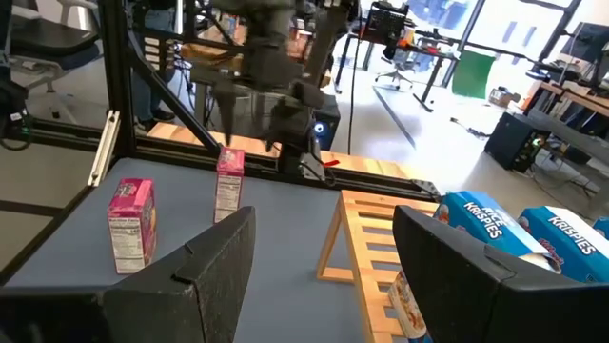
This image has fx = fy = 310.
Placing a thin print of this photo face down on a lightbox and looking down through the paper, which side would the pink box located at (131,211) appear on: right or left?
right
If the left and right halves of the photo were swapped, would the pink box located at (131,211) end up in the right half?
yes
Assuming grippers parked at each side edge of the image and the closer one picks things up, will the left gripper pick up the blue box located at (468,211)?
no
